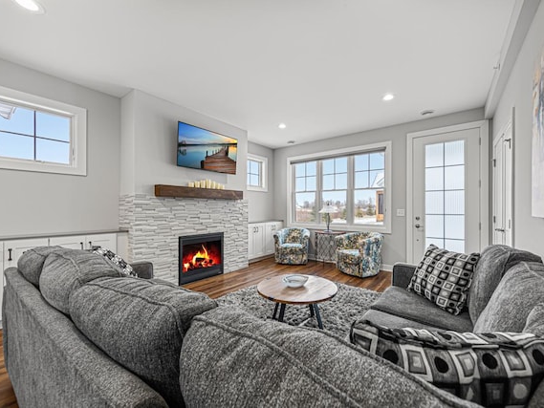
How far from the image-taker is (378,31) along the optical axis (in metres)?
2.05

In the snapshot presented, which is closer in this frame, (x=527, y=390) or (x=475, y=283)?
(x=527, y=390)

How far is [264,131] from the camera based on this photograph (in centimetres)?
485

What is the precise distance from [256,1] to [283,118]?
2328 mm

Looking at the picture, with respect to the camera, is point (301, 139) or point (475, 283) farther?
point (301, 139)

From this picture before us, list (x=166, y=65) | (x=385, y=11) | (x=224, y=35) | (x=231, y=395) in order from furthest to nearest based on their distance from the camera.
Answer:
1. (x=166, y=65)
2. (x=224, y=35)
3. (x=385, y=11)
4. (x=231, y=395)

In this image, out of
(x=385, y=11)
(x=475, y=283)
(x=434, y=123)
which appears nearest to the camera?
(x=475, y=283)

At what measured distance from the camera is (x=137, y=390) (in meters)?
0.56

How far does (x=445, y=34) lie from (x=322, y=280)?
95.8 inches

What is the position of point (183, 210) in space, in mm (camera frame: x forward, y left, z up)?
(3790, 1294, -98)

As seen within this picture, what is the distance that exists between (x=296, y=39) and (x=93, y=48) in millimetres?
1922

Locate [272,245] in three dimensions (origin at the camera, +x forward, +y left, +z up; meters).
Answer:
(5.65, -0.04, -0.92)

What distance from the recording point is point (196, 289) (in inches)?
137

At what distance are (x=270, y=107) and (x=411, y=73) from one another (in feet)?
6.17

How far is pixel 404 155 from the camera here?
4185 mm

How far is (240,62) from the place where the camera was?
8.55 ft

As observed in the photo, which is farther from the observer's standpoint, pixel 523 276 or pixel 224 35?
pixel 224 35

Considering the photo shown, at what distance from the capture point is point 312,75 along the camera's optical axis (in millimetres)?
2773

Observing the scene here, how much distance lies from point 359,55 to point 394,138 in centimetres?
234

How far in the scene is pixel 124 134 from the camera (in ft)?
11.5

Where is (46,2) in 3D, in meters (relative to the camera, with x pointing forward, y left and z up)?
(1.94, 1.64, 1.47)

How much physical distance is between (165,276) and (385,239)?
363 cm

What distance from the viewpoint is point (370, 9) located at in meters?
1.83
